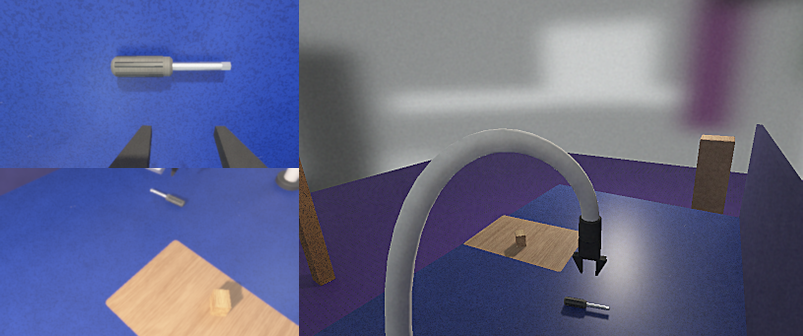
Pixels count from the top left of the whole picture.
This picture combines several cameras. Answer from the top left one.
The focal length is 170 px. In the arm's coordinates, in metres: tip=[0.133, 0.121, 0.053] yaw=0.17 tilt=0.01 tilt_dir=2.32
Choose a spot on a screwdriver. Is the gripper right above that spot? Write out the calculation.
Screwdriver: pixel (158, 66)
Spot straight below the gripper: (175, 55)
Offset right in the picture: about -0.018 m
Offset up in the picture: about -0.003 m
Picture right, in the arm's axes = (cos(yaw), sin(yaw)) = (cos(0.17), sin(0.17)) = (0.986, 0.169)
Picture up, in the arm's axes = (-sin(yaw), cos(yaw)) = (-0.169, 0.986)
Move = offset right * picture right + offset up * picture up = -0.018 * (0.986, 0.169) + (-0.003) * (-0.169, 0.986) = (-0.017, -0.006) m
New position = tip + move = (0.133, 0.121) + (-0.017, -0.006) = (0.116, 0.115) m
Length of the move = sqrt((-0.017)^2 + (-0.006)^2) = 0.018 m
Lined up (within 0.02 m)? 0.018 < 0.02, so yes
